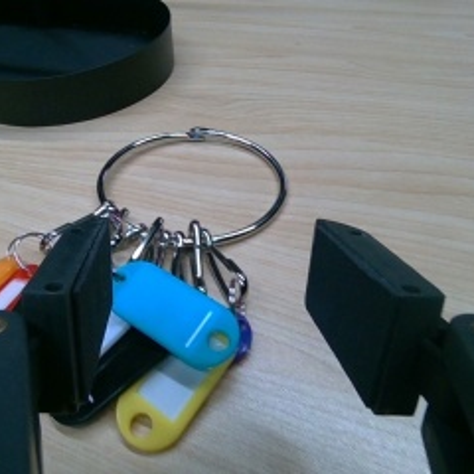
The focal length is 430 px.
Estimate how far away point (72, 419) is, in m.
0.128
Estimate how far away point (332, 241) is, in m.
0.090
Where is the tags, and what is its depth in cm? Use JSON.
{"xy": [172, 313], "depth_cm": 13.4}
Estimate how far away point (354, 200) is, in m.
0.192
